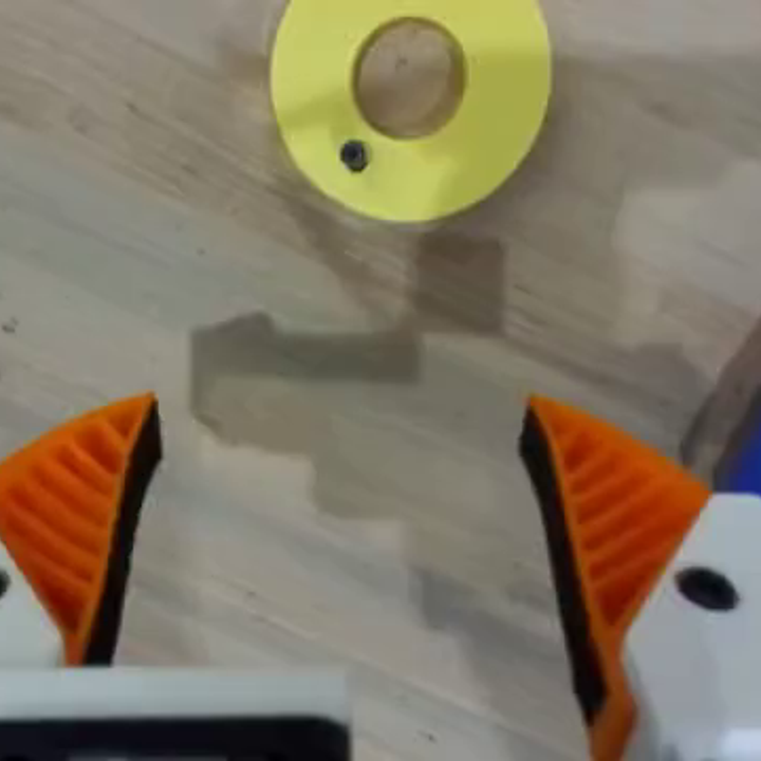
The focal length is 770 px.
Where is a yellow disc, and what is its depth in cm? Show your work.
Position in the image: (430, 172)
Edges: (275, 110), (544, 110)
Size in the image = 544 − 275 = 269 px
Physical size ≈ 8.6 cm
Depth = focal length × physical size ÷ size in the image = 770 × 8.6 ÷ 269 = 24.6 cm
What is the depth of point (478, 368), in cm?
28.5
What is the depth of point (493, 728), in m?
0.329
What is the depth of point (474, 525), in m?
0.303
